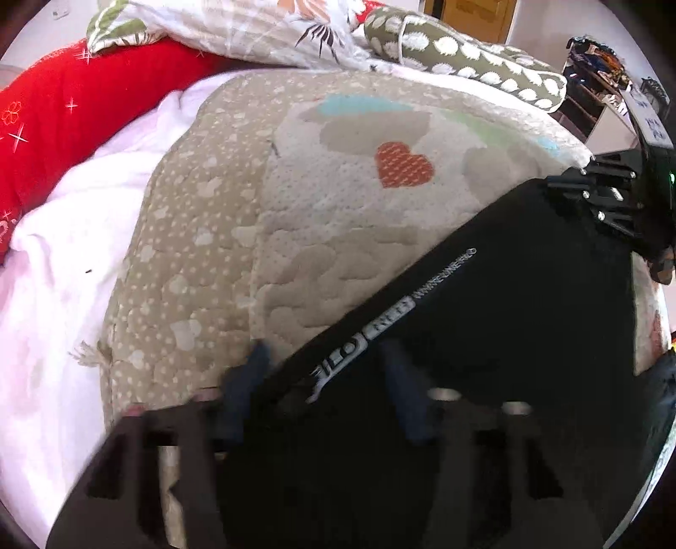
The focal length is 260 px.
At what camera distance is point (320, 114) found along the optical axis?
197mm

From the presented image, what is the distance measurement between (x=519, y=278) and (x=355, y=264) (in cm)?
10.9

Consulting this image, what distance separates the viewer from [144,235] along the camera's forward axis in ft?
0.462

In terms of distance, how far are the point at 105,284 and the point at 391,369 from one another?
179 millimetres

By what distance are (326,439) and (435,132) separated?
0.241 m

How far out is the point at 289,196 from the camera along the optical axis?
0.511ft

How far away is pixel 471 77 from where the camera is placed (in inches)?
11.28

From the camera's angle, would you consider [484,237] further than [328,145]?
No

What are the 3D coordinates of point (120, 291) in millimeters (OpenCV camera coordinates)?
(-127, 9, 126)

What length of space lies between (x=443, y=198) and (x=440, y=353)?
0.345 feet

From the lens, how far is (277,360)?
0.389 feet

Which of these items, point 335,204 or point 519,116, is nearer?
point 335,204

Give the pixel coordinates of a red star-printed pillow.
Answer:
(64, 110)

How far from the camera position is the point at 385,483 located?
90 mm

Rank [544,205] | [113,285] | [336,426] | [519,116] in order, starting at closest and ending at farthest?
1. [336,426]
2. [113,285]
3. [544,205]
4. [519,116]

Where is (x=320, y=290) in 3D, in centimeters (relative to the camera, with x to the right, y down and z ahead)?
(-0.2, 0.7, 13.3)

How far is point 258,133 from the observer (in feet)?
0.603

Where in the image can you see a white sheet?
(64, 262)

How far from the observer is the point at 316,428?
102mm
